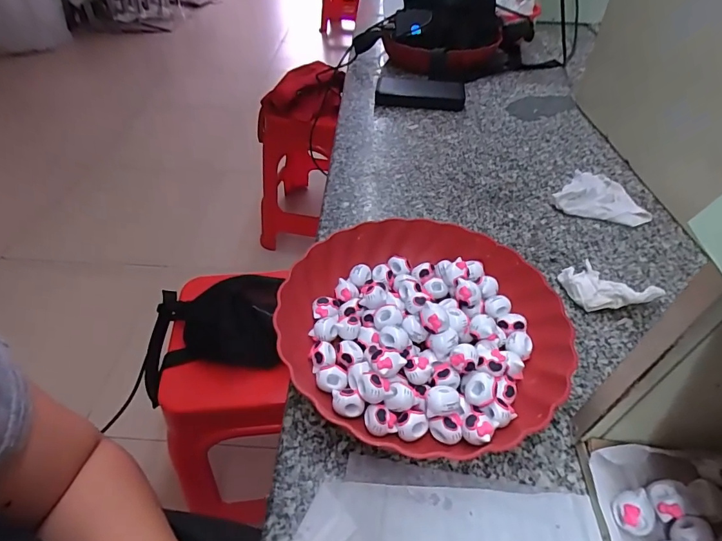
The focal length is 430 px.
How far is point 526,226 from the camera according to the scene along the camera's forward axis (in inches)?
21.51

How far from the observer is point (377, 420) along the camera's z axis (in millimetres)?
322

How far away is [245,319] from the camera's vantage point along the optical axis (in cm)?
71.6

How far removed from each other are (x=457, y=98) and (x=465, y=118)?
0.047 m

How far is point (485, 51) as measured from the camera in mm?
937

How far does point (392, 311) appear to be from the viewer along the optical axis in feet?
1.233

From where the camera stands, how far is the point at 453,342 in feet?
1.170

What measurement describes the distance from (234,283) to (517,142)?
52.0 cm

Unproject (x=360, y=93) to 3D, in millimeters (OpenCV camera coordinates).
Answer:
(-2, -356, 855)

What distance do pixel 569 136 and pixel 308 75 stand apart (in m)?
0.986

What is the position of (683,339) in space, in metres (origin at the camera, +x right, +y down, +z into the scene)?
(0.172, 0.037, 0.234)

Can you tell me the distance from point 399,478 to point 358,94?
2.409ft

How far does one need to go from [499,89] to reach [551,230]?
1.572 feet

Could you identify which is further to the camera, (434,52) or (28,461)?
(434,52)

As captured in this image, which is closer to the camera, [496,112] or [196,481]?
[196,481]

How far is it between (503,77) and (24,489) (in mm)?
1034

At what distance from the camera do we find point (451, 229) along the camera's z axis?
1.499ft

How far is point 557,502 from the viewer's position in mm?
303

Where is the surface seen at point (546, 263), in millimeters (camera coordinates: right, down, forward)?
(213, -8, 496)

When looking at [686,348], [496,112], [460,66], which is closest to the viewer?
[686,348]

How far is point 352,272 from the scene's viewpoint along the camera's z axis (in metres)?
0.438

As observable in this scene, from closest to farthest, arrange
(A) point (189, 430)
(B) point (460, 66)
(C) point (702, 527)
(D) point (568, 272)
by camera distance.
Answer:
1. (C) point (702, 527)
2. (D) point (568, 272)
3. (A) point (189, 430)
4. (B) point (460, 66)

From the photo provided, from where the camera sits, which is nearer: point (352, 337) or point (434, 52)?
point (352, 337)
